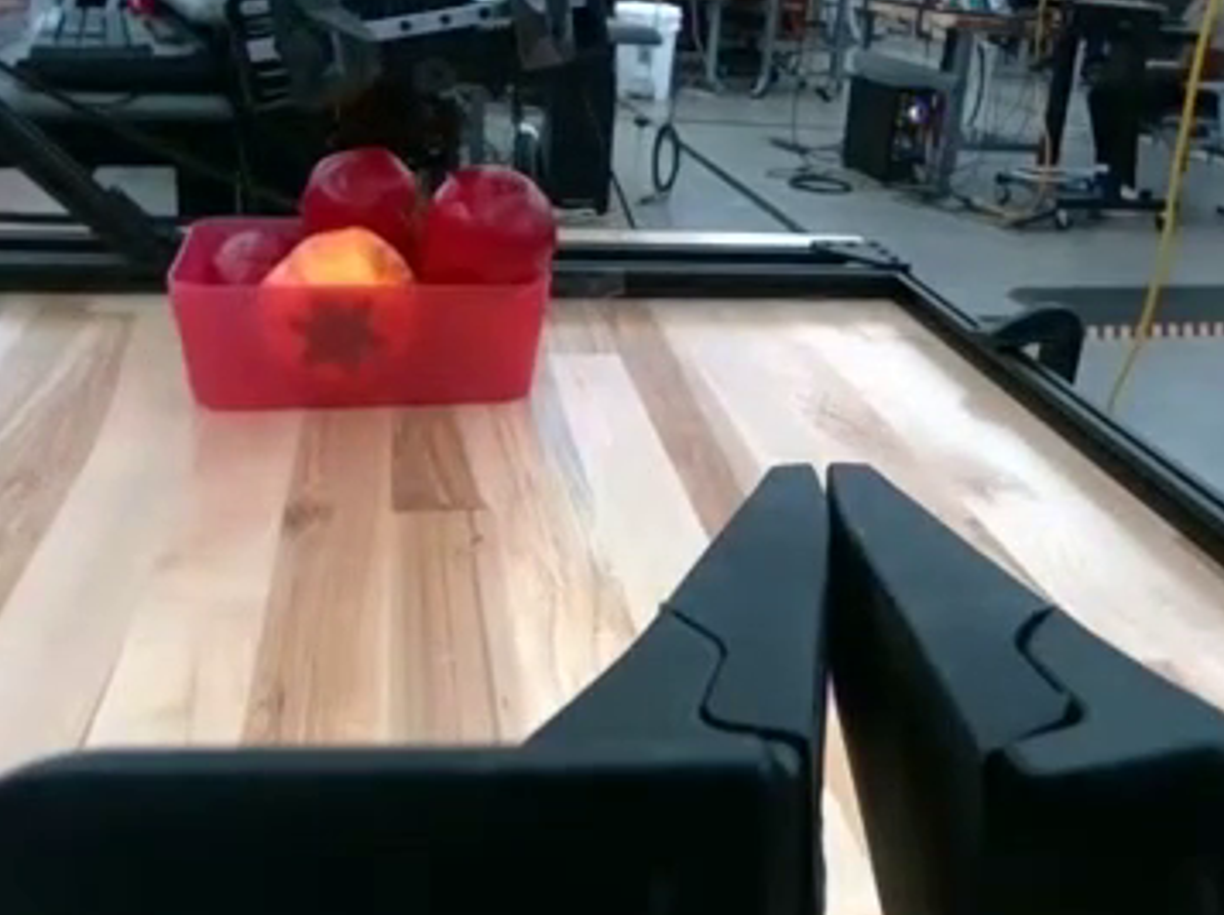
Width across the red tomato at pixel (485,224), please. Answer in a sentence.
Answer: I'd put it at 0.065 m.
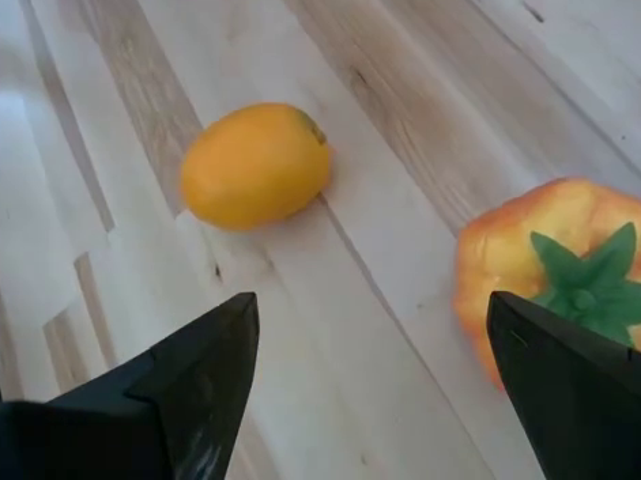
Width across the orange fruit at pixel (256,165), please. Answer in a sentence.
Answer: I'd put it at 0.076 m.
